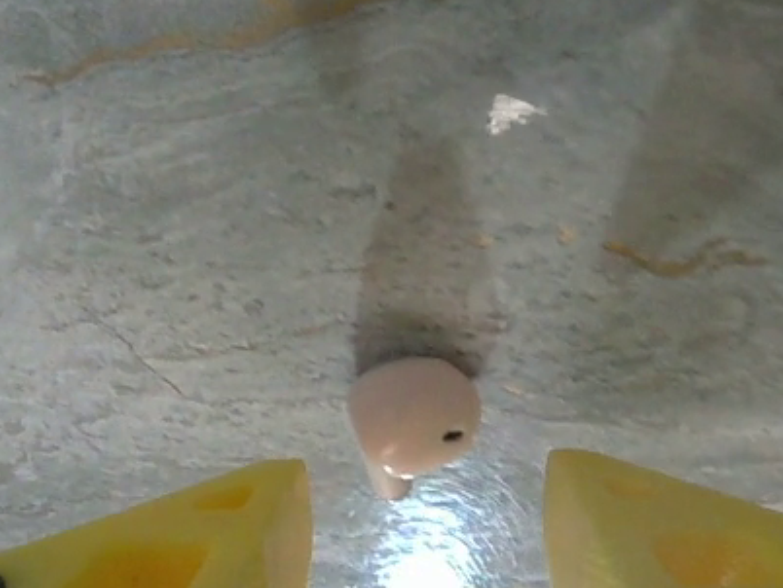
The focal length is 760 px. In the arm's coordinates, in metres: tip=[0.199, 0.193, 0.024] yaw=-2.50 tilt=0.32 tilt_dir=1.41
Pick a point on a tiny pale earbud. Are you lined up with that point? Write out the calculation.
Tiny pale earbud: at (413, 407)
Where the gripper would land: (430, 479)
Offset right in the image ≈ -0.003 m
Offset up in the image ≈ 0.008 m
Image right, in the arm's axes = (cos(yaw), sin(yaw)) = (cos(-2.50), sin(-2.50)) = (-0.801, -0.598)
Image up, in the arm's axes = (-sin(yaw), cos(yaw)) = (0.598, -0.801)
Move = offset right × image right + offset up × image up = -0.003 × (-0.801, -0.598) + 0.008 × (0.598, -0.801) = (0.007, -0.005) m
New position = tip + move = (0.199, 0.193) + (0.007, -0.005) = (0.206, 0.188) m
Distance to move = √(0.007² + (-0.005)²) = 0.009 m
Lined up (within 0.02 m)? 0.009 < 0.02, so yes
